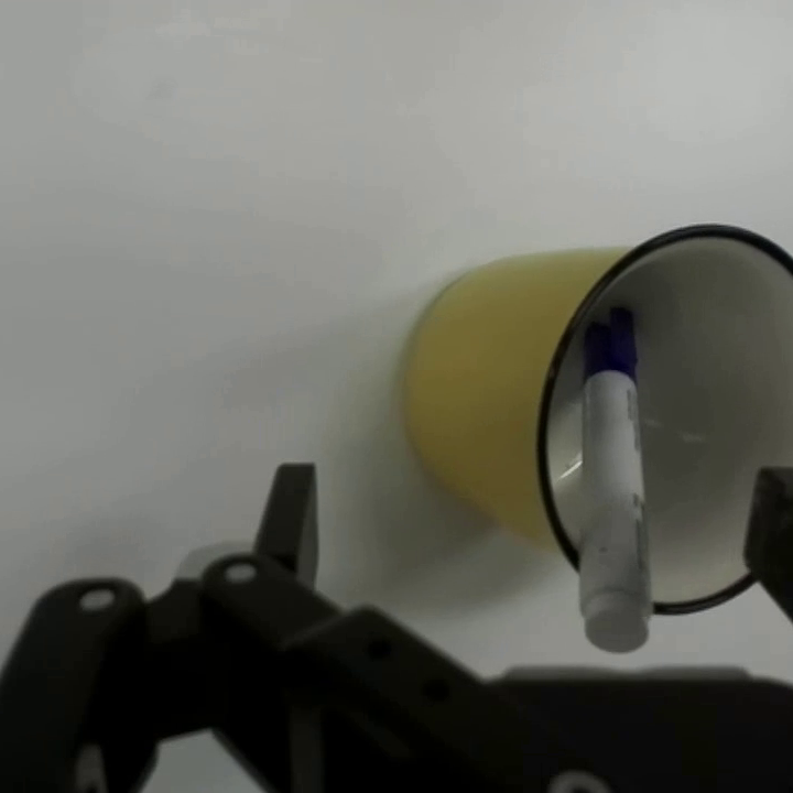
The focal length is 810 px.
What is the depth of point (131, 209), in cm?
21.1
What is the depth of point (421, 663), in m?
0.09
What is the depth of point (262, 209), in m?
0.23
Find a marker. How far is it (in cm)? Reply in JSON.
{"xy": [615, 576], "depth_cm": 17.1}
